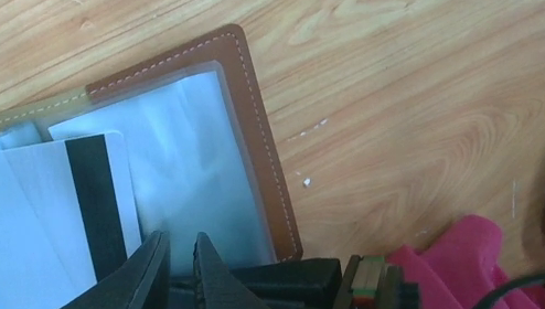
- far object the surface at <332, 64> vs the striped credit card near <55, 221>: The surface at <332, 64>
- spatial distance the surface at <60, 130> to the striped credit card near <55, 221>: 0.03 m
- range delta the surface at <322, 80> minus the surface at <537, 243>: -0.09 m
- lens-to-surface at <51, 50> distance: 0.14 m
